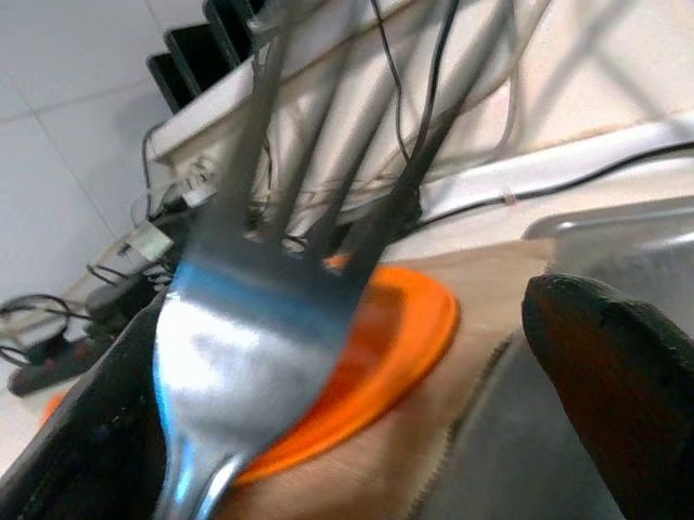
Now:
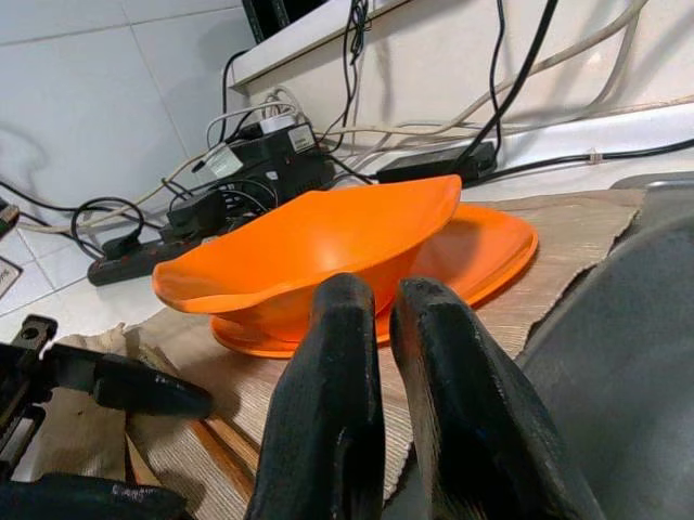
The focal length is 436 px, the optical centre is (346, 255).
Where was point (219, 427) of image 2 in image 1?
out of view
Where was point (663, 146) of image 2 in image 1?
[567, 182]
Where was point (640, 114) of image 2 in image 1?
[541, 153]
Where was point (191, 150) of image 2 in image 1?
[117, 230]
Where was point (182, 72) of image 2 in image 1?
[98, 152]
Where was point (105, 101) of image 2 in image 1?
[15, 194]
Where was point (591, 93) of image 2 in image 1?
[495, 137]
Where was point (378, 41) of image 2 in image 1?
[290, 105]
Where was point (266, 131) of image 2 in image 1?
[190, 203]
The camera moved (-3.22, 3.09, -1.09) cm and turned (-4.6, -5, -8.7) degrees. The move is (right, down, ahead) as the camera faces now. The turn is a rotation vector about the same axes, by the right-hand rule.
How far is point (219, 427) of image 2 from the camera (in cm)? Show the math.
In image 1: out of view, so can't triangulate
Depth ≈ 20.6 cm
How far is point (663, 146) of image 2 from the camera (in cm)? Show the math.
In image 1: (567, 182)
Lens distortion: small
Without the rotation = (567, 182) rotated by (4.6, 5, 8.7) degrees = (633, 181)
Disparity in y = 181 - 146 = 35 px
Pixels from centre = 181 - 255 = -74 px
Depth = (focal length * move down - pixels from centre * move ahead) / disparity = (436 * 3.09 - (-74) * (-1.09)) / 35 = (1347.24 - 80.66) / 35 = 1266.58 / 35 = 36.2 cm
